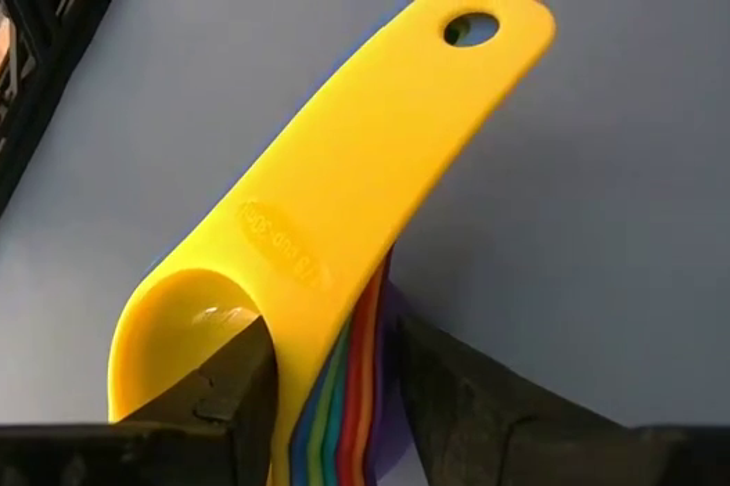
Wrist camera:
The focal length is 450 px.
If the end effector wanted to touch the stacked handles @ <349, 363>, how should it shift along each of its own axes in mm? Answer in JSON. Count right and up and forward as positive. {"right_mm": 1, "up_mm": -1, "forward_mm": -12}
